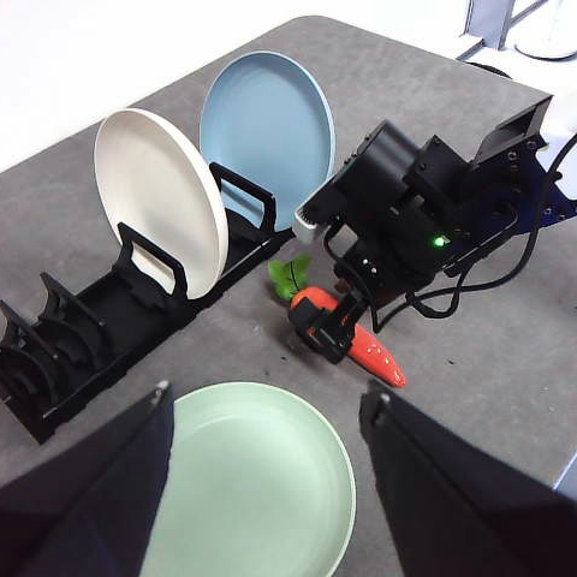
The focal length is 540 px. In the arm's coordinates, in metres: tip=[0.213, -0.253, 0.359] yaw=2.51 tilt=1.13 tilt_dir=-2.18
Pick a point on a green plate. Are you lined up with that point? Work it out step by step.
Green plate: pixel (255, 487)
Going straight down, the gripper lands: below the picture
Gap right in the picture ≈ -0.034 m
Gap up in the picture ≈ 0.131 m
Picture right, in the arm's axes = (cos(yaw), sin(yaw)) = (cos(2.51), sin(2.51)) = (-0.807, 0.590)
Picture up, in the arm's axes = (-sin(yaw), cos(yaw)) = (-0.590, -0.807)
Move = gap right * picture right + gap up * picture up = -0.034 * (-0.807, 0.590) + 0.131 * (-0.590, -0.807) = (-0.050, -0.126) m
Goal = tip + move = (0.213, -0.253) + (-0.050, -0.126) = (0.163, -0.379) m
Length of the move = sqrt((-0.050)^2 + (-0.126)^2) = 0.136 m
Lined up (within 0.02 m)? 0.136 >= 0.02, so no
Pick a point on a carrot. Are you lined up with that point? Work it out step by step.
Carrot: pixel (357, 343)
Going straight down, the gripper lands: below the picture
Gap right in the picture ≈ 0.067 m
Gap up in the picture ≈ 0.259 m
Picture right, in the arm's axes = (cos(yaw), sin(yaw)) = (cos(2.51), sin(2.51)) = (-0.807, 0.590)
Picture up, in the arm's axes = (-sin(yaw), cos(yaw)) = (-0.590, -0.807)
Move = gap right * picture right + gap up * picture up = 0.067 * (-0.807, 0.590) + 0.259 * (-0.590, -0.807) = (-0.207, -0.169) m
Goal = tip + move = (0.213, -0.253) + (-0.207, -0.169) = (0.006, -0.422) m
Length of the move = sqrt((-0.207)^2 + (-0.169)^2) = 0.267 m
Lined up (within 0.02 m)? 0.267 >= 0.02, so no
